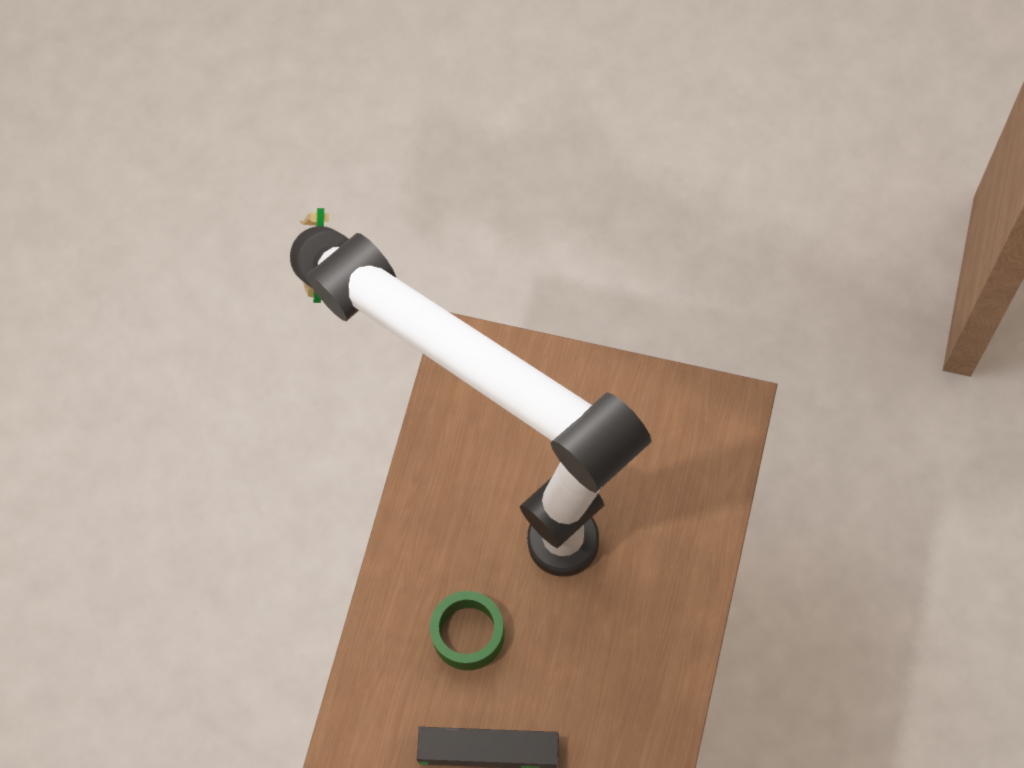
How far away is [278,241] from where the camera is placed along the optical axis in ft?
11.760

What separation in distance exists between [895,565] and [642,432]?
1.432 metres

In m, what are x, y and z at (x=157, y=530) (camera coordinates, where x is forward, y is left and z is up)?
(3.376, 0.657, -0.271)

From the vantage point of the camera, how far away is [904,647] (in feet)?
10.648

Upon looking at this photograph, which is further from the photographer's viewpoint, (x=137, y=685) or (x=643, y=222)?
(x=643, y=222)

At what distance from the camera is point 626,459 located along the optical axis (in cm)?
201.1

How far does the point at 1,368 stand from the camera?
3.507m

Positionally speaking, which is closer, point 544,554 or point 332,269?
point 332,269

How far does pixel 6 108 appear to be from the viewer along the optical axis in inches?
146.36

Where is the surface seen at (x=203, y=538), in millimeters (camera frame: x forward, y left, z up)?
(3368, 570, -285)

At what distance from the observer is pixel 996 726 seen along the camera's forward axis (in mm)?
3189

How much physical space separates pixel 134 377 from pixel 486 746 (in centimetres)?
135.1

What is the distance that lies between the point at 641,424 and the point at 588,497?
22.6cm

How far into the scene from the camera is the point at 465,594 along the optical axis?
2507 mm

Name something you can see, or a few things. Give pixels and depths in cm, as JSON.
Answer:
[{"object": "box", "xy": [487, 747], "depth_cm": 243.9}]

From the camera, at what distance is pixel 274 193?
11.889ft

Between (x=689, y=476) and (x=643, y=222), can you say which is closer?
(x=689, y=476)

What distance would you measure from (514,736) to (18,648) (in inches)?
49.00
